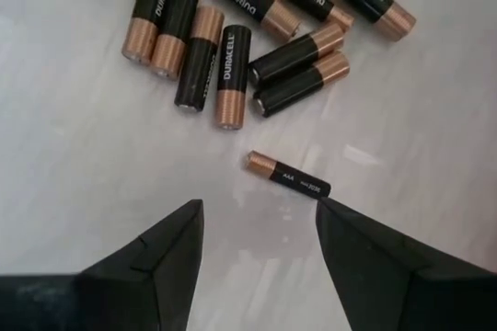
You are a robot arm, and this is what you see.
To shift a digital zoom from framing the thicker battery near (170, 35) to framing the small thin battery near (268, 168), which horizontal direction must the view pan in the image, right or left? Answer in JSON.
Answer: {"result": "right"}
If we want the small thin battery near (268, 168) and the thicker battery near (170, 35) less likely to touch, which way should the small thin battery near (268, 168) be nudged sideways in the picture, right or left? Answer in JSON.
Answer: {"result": "right"}
